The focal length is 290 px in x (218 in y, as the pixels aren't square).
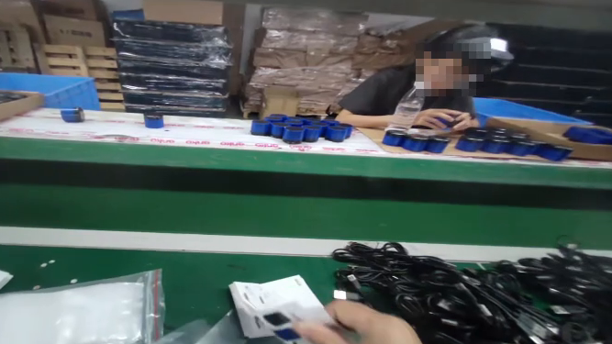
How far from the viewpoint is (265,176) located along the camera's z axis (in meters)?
0.651

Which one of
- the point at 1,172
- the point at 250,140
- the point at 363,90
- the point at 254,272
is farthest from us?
the point at 363,90

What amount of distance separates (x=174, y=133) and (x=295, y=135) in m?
0.360

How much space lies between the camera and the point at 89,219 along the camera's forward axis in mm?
535

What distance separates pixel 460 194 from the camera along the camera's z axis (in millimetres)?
821

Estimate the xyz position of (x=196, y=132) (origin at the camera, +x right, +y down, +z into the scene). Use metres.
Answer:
(-0.332, -0.161, 0.834)

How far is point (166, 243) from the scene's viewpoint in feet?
1.162

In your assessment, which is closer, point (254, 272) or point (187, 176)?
point (254, 272)

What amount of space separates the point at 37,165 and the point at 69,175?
0.080m

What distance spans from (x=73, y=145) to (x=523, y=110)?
1963 millimetres

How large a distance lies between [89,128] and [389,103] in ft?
3.524

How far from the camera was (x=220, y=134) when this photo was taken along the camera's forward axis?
0.849m

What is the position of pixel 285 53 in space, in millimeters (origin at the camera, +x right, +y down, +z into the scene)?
(-240, -1686, 3195)

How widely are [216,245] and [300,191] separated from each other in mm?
328

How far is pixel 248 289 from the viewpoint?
32.1 cm

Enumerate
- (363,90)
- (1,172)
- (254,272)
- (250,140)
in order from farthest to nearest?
(363,90)
(250,140)
(1,172)
(254,272)

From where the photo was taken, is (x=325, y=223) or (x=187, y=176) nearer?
(x=187, y=176)

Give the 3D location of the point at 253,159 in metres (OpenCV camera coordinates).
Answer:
(-0.135, -0.041, 0.723)

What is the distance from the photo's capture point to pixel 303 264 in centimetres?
40.3

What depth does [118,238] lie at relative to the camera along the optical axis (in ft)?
1.121

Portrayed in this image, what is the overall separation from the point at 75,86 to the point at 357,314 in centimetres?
162.3

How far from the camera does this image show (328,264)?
1.352ft

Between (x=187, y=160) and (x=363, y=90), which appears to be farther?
(x=363, y=90)
